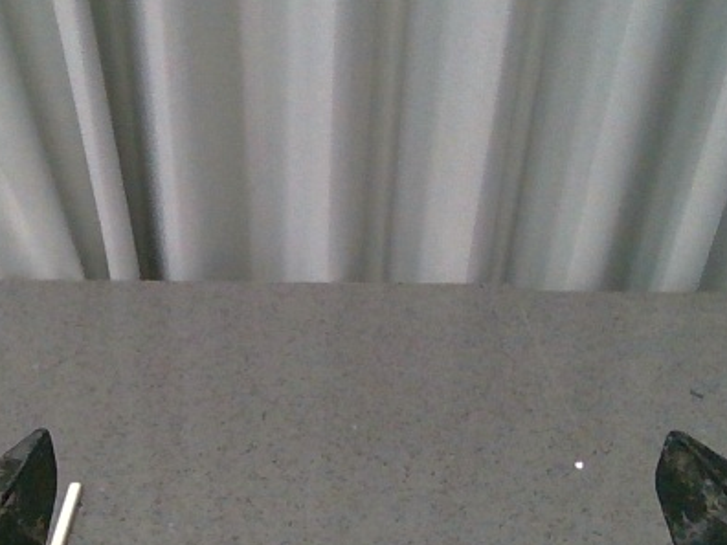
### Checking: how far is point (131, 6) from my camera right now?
Approximately 58.2 centimeters

